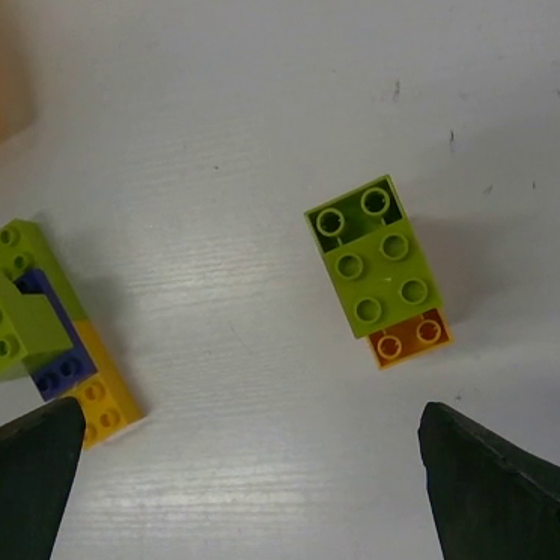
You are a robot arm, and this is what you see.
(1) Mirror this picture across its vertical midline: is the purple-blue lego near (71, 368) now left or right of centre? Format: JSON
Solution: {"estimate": "right"}
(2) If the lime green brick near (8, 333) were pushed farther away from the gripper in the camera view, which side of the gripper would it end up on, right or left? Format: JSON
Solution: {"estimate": "left"}
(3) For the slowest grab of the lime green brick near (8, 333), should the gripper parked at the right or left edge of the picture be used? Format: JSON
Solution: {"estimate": "right"}
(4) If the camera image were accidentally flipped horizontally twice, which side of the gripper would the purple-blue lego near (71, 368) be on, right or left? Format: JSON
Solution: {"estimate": "left"}
